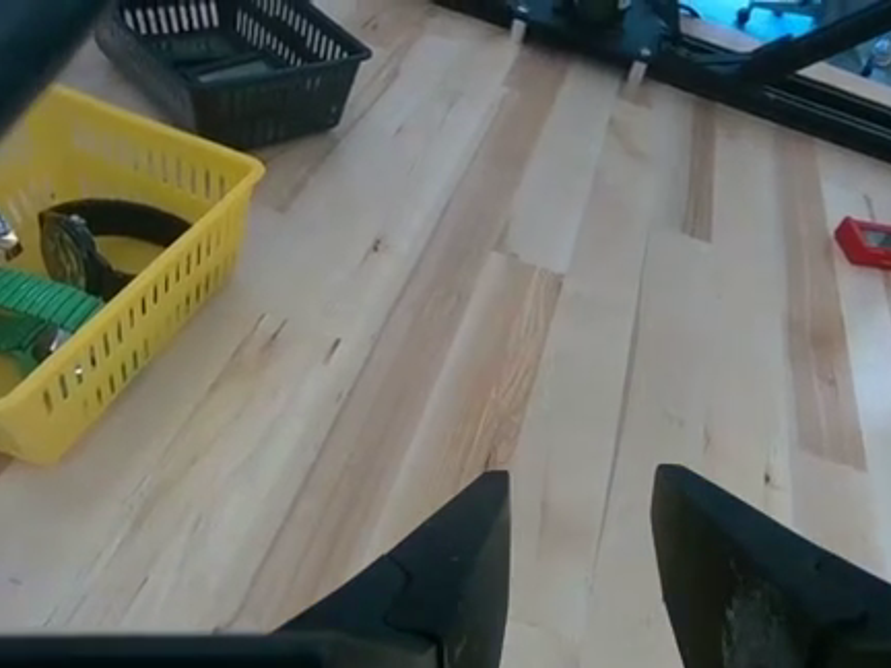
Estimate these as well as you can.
**Question:** To approach the watch @ [77, 240] from its side facing toward the gripper, should you come in from the right or left, in the camera's view?
**Answer:** right

**Question:** With sorted(objs, key=lambda o: -o.x), would the watch @ [77, 240] appear after or before a detection at the image's centre column?
**Answer:** after

